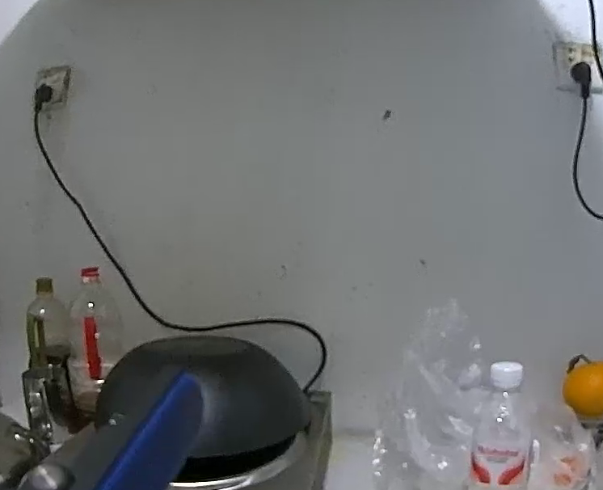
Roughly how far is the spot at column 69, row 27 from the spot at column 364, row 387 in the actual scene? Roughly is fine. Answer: About 909 millimetres.
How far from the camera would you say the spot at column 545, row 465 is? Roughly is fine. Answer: About 512 millimetres.
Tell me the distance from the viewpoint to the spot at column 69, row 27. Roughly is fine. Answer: About 886 millimetres.
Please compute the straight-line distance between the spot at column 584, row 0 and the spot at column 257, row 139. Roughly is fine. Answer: About 634 millimetres.
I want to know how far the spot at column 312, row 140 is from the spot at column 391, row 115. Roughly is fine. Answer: About 135 millimetres.
